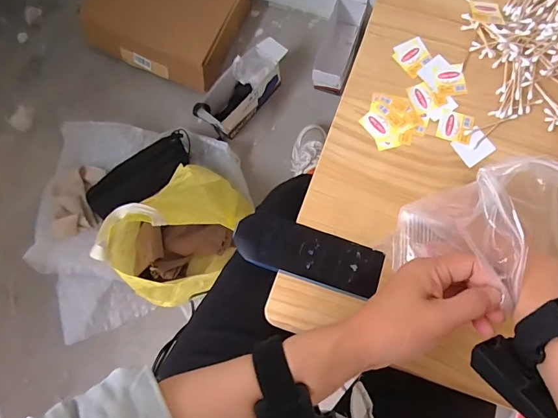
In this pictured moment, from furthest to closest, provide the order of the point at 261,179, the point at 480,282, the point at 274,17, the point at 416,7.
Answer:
the point at 274,17
the point at 261,179
the point at 416,7
the point at 480,282

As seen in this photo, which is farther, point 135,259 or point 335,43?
point 335,43

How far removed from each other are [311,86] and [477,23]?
0.582 meters

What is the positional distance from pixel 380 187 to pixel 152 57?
992 mm

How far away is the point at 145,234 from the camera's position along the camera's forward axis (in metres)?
0.871

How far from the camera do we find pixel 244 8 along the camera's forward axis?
1.102 meters

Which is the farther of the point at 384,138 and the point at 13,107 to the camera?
the point at 13,107

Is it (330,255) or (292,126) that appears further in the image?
(292,126)

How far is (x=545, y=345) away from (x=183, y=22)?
49.82 inches

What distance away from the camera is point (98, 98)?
121.5 cm

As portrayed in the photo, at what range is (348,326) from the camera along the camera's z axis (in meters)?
0.261

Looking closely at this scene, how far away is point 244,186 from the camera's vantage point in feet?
3.345

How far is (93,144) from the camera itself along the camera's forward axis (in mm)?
1025

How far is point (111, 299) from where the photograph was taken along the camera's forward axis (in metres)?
0.998

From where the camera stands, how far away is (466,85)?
1.572 feet

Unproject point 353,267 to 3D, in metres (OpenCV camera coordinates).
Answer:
(0.087, 0.069, 0.439)

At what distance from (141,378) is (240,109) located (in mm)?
805

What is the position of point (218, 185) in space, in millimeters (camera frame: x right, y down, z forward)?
(-127, -50, 851)

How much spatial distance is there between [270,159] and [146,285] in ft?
1.527

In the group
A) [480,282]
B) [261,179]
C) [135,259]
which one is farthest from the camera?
[261,179]

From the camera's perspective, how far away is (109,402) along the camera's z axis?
242mm

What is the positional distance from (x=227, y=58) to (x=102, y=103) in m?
0.422

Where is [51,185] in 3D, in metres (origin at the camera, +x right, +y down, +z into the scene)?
(-0.573, -0.060, 1.040)
